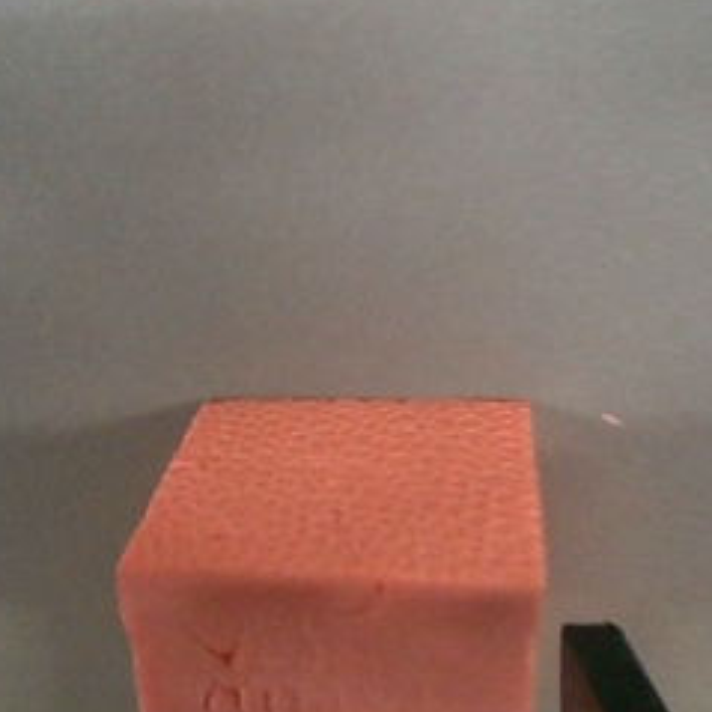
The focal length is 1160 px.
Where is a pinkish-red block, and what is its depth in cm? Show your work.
Location: (335, 555)
Edges: (135, 667), (534, 667)
Span in the image = 534 − 135 = 399 px
Real span ≈ 5.4 cm
Depth = focal length × real span ÷ span in the image = 1160 × 5.4 ÷ 399 = 15.7 cm
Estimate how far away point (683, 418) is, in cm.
20.1
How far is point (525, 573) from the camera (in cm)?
14.9
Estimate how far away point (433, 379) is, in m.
0.207
